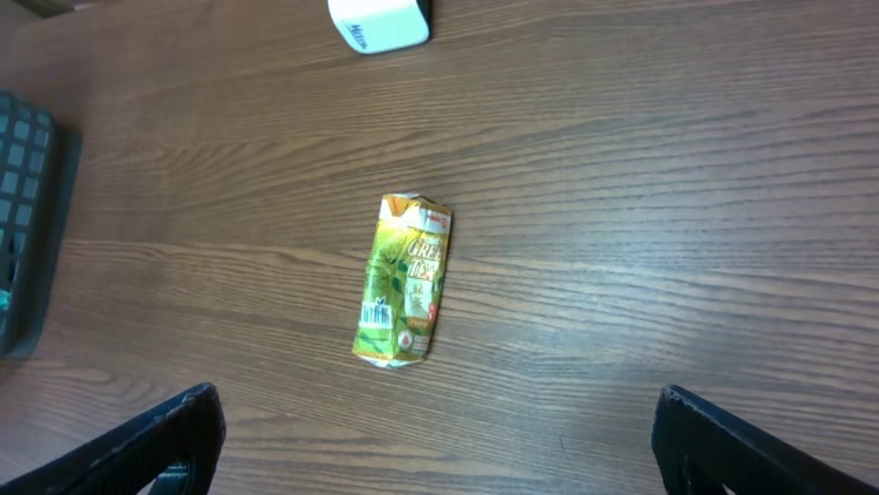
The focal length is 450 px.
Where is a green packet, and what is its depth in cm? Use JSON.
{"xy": [409, 246], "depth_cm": 35.6}
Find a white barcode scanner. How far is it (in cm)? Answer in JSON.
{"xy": [379, 25], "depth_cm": 42.5}
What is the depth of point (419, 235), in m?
0.358
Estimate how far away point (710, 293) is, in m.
0.314
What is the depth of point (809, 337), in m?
0.288
